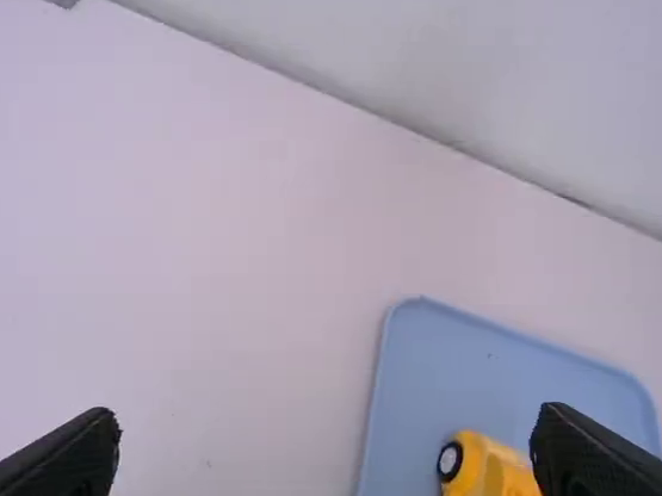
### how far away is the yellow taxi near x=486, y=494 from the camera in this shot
0.285 m

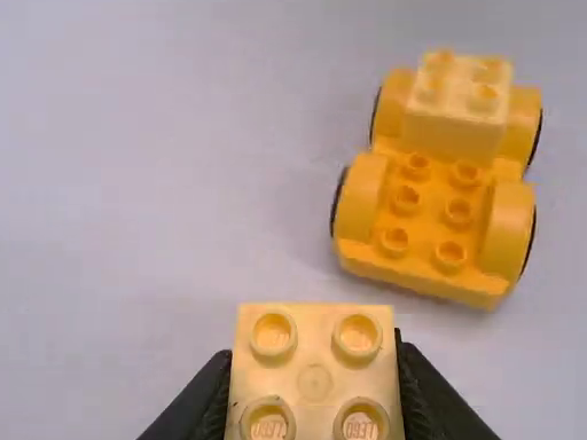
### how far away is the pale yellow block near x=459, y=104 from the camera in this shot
0.141 m

